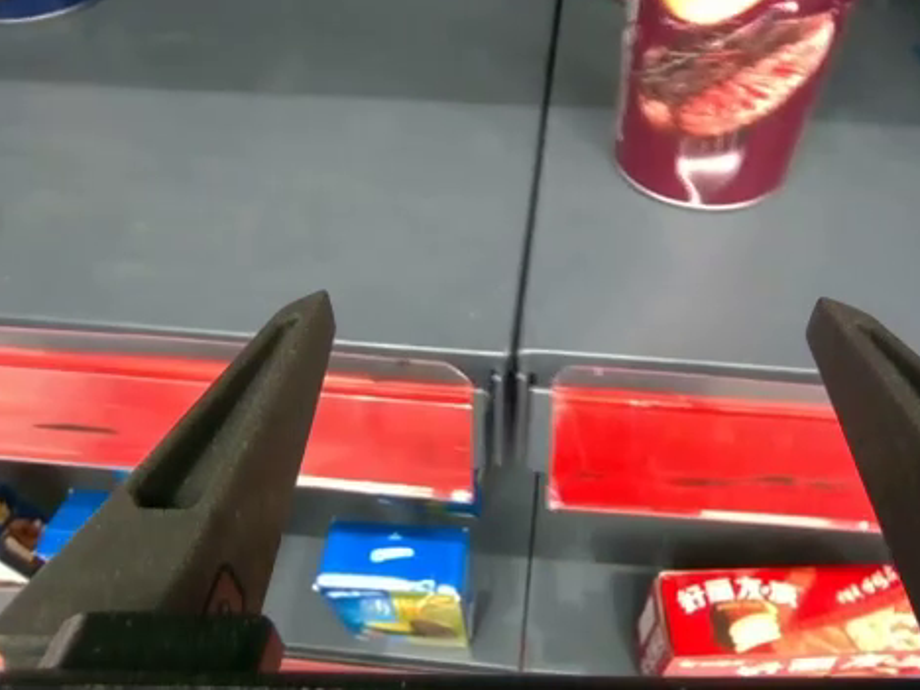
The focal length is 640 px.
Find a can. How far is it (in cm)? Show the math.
Position in the image: (726, 44)
Edges: (620, 96), (814, 96)
Apparent size = 814 - 620 = 194 px
Real size: about 6.1 cm
Depth = focal length * real size / apparent size = 640 * 6.1 / 194 = 20.1 cm
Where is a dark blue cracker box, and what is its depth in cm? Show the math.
Position in the image: (390, 580)
Edges: (315, 580), (468, 587)
Apparent size = sqrt((468 - 315)^2 + (587 - 580)^2) = 153 px
Real size: about 11.1 cm
Depth = focal length * real size / apparent size = 640 * 11.1 / 153 = 46.4 cm
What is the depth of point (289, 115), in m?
0.258
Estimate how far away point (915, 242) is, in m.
0.215
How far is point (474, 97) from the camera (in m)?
0.265
